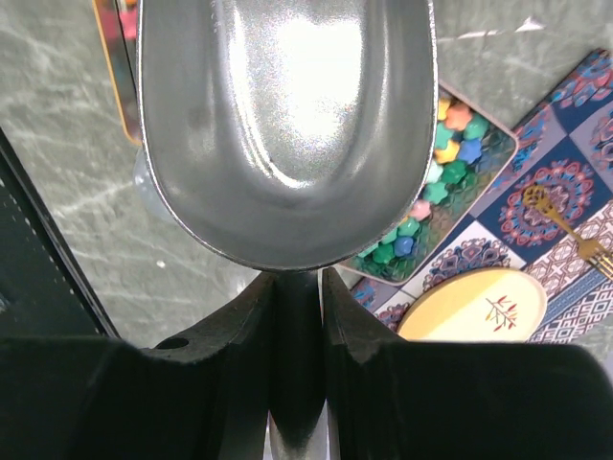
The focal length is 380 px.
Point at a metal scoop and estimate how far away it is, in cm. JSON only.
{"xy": [288, 126], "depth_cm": 12.5}
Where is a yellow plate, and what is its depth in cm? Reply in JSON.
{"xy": [474, 307], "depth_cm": 47.4}
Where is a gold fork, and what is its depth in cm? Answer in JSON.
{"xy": [565, 231], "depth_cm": 43.6}
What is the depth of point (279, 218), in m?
0.117
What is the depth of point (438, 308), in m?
0.462
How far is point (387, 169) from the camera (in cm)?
11.1
